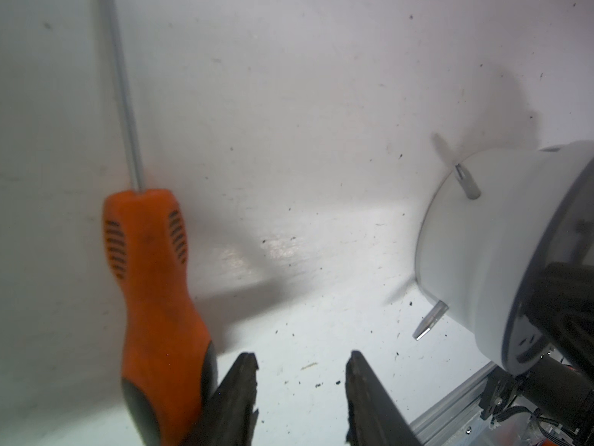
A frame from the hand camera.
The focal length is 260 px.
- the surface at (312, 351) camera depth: 13 cm.
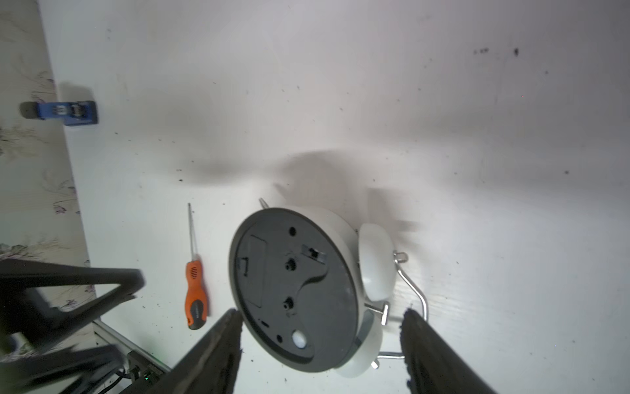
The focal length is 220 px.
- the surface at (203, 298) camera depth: 29 cm.
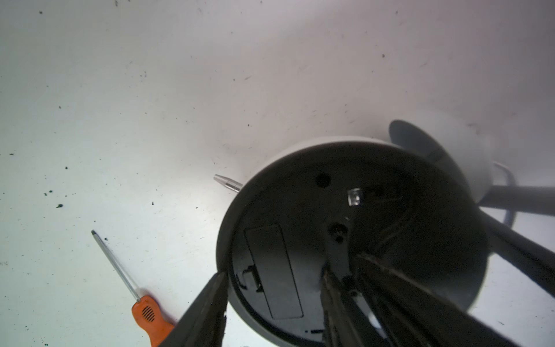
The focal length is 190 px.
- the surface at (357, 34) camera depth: 10 cm.
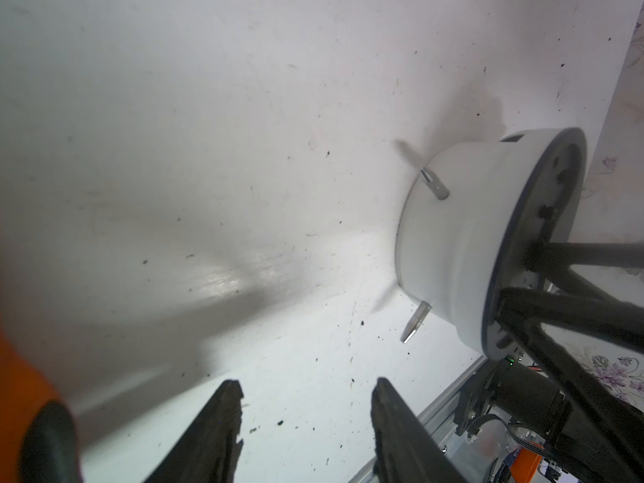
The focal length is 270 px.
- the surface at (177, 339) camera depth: 9 cm.
